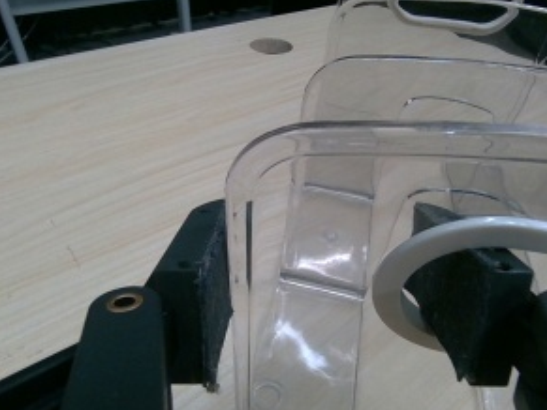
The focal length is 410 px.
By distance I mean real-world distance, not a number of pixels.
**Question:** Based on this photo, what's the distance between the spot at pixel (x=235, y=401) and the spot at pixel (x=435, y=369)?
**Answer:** 3.6 in

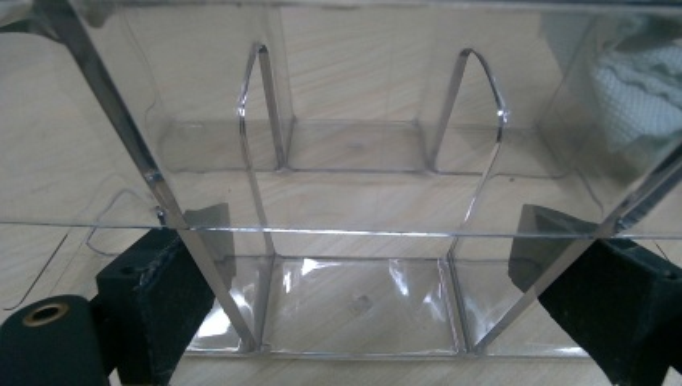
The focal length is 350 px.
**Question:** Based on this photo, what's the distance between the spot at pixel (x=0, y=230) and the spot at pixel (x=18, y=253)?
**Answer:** 0.8 in

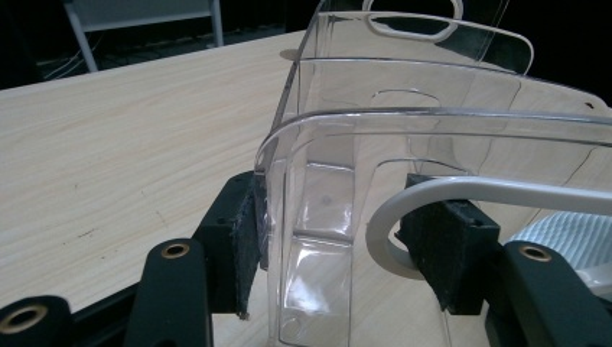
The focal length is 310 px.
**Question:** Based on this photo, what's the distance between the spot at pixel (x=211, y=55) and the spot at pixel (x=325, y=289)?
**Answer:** 15.1 in

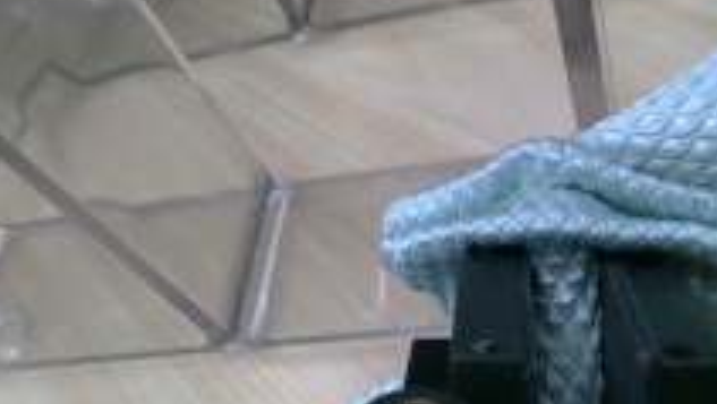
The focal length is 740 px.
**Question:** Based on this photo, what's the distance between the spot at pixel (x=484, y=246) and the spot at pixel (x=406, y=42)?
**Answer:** 4.7 in

